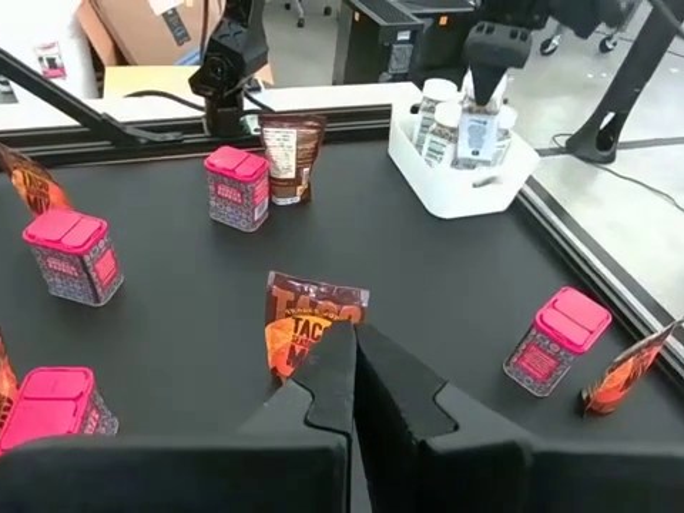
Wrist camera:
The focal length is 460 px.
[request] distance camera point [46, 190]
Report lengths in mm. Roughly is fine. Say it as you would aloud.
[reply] four hundred fifty-eight millimetres
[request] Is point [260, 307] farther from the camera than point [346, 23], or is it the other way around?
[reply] point [346, 23]
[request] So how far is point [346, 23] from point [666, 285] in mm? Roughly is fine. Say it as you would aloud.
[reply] one thousand eight hundred sixty-five millimetres
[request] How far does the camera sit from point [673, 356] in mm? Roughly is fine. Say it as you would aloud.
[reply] four hundred seventy-nine millimetres
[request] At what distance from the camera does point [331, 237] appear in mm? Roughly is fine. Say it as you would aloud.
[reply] five hundred seventy-one millimetres
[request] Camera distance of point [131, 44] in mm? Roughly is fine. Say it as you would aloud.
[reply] two thousand one hundred twenty-three millimetres
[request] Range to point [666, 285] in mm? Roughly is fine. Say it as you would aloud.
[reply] one thousand eight hundred fifty-eight millimetres
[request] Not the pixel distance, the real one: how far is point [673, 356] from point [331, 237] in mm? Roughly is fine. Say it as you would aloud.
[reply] three hundred seventy-seven millimetres
